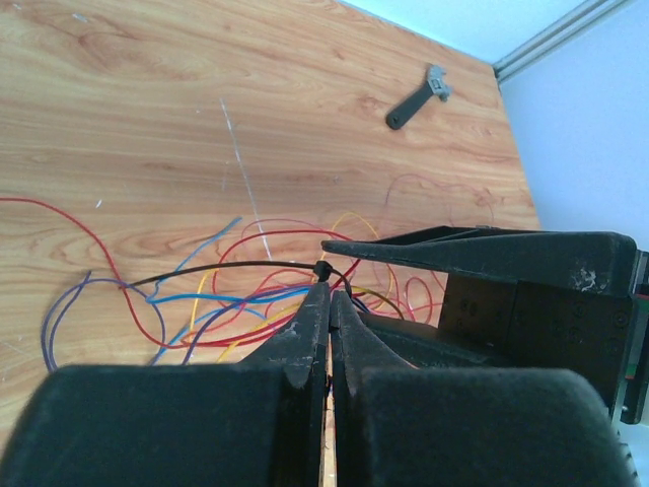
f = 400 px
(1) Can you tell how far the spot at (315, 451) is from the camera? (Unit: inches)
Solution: Roughly 2.5 inches from the viewpoint.
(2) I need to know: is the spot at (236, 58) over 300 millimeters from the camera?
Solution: yes
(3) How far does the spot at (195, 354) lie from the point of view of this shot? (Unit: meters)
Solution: Somewhere near 0.307 meters.
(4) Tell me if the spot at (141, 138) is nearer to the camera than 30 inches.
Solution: yes
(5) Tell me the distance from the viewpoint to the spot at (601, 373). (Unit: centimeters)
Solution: Estimated at 13.7 centimeters.
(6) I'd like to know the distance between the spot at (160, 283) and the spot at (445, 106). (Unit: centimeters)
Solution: ~50.8 centimeters
